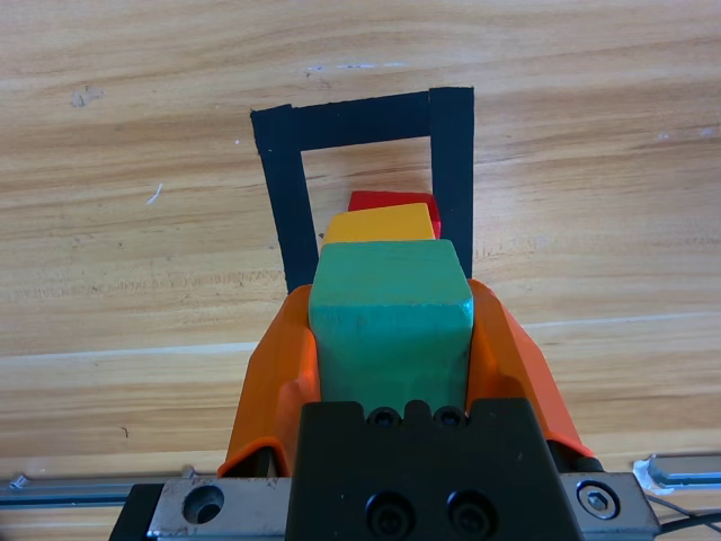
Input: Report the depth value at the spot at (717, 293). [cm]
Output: 23.7
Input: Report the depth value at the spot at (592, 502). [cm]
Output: 7.2
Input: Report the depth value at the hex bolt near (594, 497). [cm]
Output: 7.2
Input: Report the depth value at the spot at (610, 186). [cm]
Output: 21.3
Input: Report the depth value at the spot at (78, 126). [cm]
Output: 21.2
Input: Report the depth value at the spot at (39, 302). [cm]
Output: 26.1
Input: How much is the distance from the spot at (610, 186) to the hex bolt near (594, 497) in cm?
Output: 18.2
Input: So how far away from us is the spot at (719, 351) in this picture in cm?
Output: 25.4
